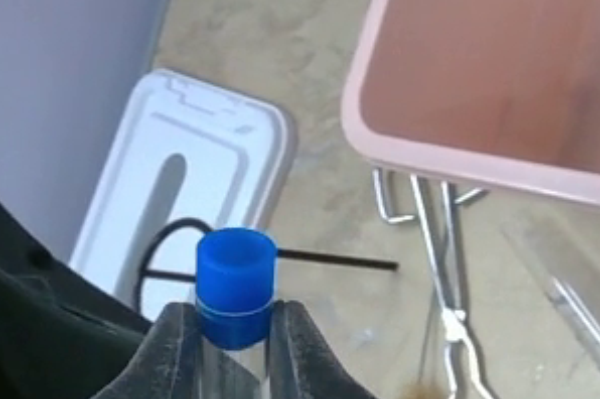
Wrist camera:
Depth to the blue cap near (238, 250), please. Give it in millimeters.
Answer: 137 mm
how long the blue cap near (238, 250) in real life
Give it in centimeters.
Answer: 1.9 cm
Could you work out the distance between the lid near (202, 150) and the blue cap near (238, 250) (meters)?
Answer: 0.562 m
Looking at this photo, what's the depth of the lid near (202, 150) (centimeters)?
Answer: 69.3 cm
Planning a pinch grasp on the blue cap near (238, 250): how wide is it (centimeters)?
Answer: 1.2 cm
